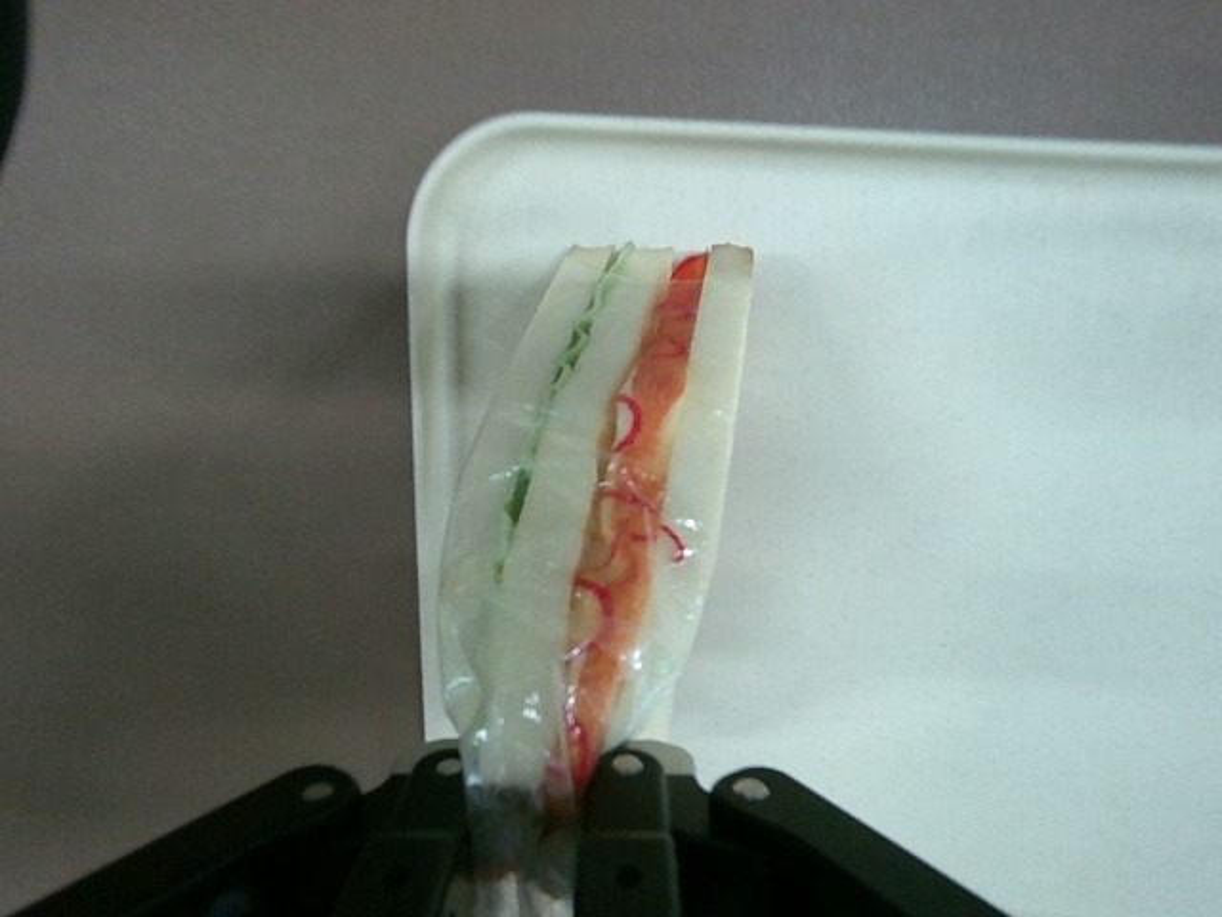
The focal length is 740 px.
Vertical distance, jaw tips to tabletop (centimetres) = 7.0
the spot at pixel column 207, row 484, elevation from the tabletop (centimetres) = 0.0
